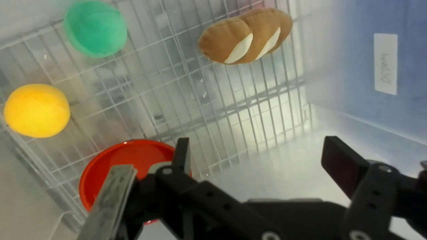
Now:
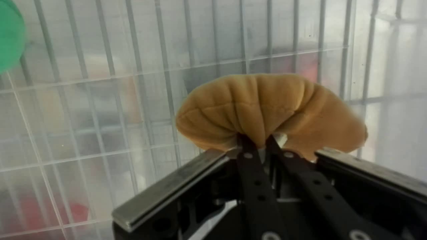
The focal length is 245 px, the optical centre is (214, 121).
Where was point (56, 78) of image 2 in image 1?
[135, 51]
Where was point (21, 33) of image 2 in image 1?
[125, 31]
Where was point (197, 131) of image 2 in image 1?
[220, 59]
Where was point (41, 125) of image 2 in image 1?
[132, 80]
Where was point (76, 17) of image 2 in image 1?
[139, 15]
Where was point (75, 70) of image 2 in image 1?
[144, 44]
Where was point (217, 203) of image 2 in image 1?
on the gripper
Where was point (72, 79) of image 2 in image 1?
[143, 50]
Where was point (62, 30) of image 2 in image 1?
[134, 24]
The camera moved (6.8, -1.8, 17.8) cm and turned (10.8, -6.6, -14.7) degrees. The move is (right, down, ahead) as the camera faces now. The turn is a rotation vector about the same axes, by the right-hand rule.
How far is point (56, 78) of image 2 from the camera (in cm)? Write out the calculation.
Same point in image 1: (135, 51)
Lens distortion: small
With the camera's turn undone = (135, 51) rotated by (-10.8, 6.6, 14.7) degrees = (181, 87)
Parallax in x = 181 - 56 = 125 px
Pixels from centre = 181 - 214 = -33 px
Depth = (focal length × move right - pixels from centre × move ahead) / parallax = (245 × 6.8 - (-33) × 17.8) / 125 = (1666 - (-587.4)) / 125 = 2253.4 / 125 = 18.0 cm
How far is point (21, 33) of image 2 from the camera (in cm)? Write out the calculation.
Same point in image 1: (125, 31)
Lens distortion: small
With the camera's turn undone = (125, 31) rotated by (-10.8, 6.6, 14.7) degrees = (177, 68)
Parallax in x = 177 - 21 = 156 px
Pixels from centre = 177 - 214 = -37 px
Depth = (focal length × move right - pixels from centre × move ahead) / parallax = (245 × 6.8 - (-37) × 17.8) / 156 = (1666 - (-658.6)) / 156 = 2324.6 / 156 = 14.9 cm
